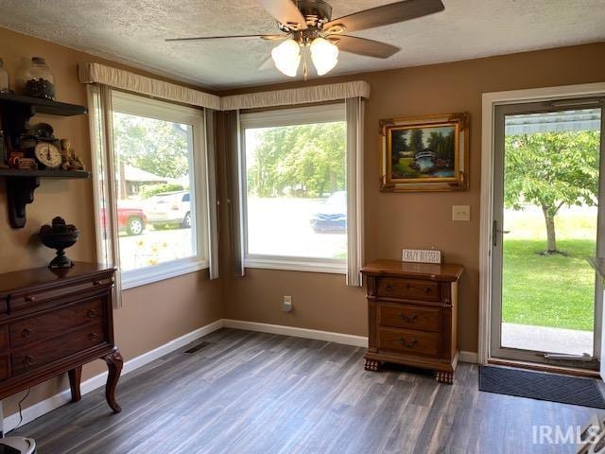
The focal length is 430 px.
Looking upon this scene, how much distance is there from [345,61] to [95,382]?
118 inches

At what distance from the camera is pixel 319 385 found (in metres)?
3.11

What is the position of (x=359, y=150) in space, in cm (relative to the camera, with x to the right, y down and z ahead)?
(49, -65, 366)

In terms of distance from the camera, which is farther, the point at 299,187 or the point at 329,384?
the point at 299,187

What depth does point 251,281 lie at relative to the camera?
4328mm

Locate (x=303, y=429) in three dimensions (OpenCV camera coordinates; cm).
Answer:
(1, 120, 254)

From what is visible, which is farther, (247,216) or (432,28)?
(247,216)

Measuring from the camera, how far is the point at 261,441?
8.00 feet

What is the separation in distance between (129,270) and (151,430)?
130 cm

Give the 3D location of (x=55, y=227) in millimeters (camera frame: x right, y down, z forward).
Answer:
(-1527, 3, 2658)

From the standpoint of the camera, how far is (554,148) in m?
3.22

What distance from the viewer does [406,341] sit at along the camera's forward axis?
3.24 meters

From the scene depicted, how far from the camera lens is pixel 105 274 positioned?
8.57 feet

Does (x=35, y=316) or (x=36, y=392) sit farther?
(x=36, y=392)

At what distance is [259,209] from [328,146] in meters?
0.95

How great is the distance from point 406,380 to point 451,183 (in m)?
1.55

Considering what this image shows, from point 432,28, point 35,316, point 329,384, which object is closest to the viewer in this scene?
point 35,316

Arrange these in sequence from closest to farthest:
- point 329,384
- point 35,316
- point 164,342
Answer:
point 35,316, point 329,384, point 164,342

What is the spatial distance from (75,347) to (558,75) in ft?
12.0

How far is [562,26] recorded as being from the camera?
2.63 metres

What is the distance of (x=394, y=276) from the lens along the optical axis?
3.23m

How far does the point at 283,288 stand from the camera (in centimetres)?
418

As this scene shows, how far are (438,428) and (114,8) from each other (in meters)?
2.96
